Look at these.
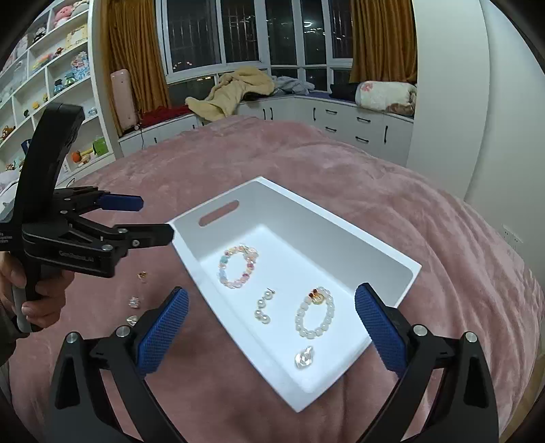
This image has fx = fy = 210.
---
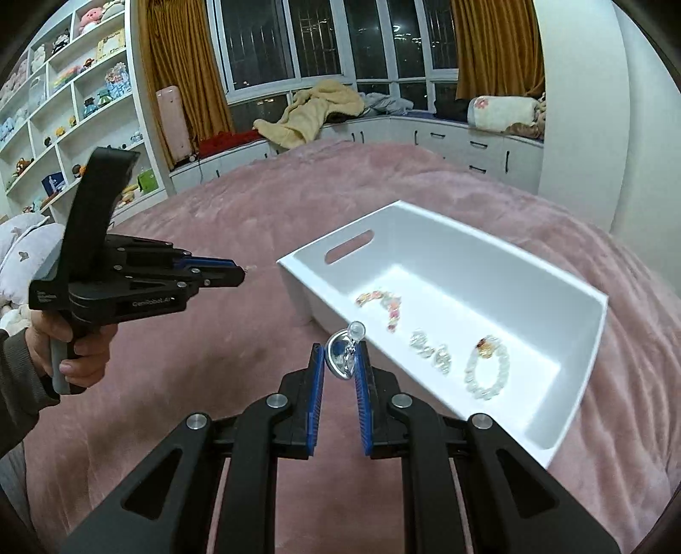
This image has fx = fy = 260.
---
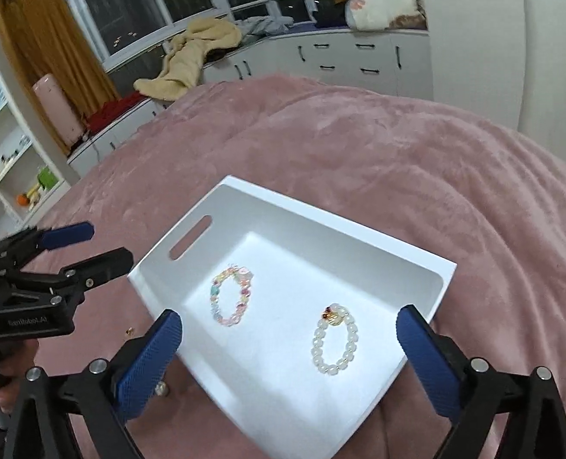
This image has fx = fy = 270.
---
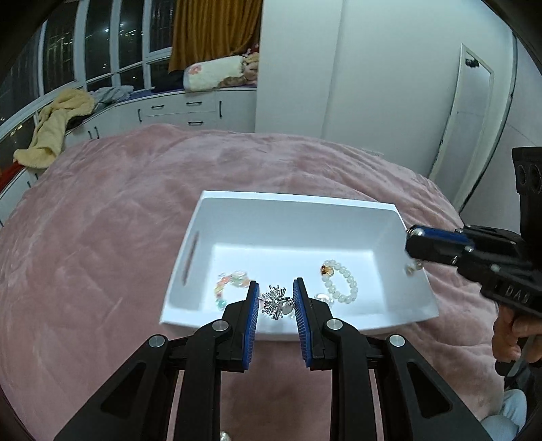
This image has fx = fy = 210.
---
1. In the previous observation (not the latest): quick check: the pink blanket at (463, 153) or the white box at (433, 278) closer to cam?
The white box
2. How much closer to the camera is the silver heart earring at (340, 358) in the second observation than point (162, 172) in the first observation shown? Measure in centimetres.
45 cm
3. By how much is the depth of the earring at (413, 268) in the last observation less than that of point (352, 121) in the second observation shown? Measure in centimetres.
161 cm
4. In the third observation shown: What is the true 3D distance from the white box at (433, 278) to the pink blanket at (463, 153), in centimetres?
29 cm
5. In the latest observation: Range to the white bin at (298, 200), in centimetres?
27 cm
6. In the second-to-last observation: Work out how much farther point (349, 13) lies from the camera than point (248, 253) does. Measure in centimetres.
70 cm
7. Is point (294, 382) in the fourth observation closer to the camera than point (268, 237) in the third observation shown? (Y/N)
Y
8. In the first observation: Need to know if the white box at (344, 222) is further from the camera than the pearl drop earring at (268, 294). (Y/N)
N
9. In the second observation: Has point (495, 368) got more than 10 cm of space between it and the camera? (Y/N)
Y
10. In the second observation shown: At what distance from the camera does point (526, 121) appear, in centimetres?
92 cm
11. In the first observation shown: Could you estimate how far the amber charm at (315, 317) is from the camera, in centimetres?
26 cm
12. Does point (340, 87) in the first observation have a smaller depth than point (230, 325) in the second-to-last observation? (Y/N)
N
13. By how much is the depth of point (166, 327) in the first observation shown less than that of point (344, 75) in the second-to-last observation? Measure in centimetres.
145 cm
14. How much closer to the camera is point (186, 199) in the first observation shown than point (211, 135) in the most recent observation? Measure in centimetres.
14 cm
